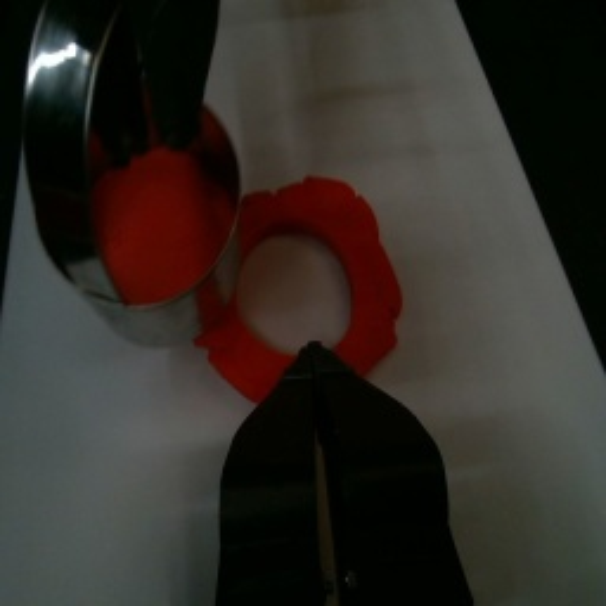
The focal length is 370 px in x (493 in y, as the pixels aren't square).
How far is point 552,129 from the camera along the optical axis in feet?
0.740

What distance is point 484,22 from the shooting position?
0.250m

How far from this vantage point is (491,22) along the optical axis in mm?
250

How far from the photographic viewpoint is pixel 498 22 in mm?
251
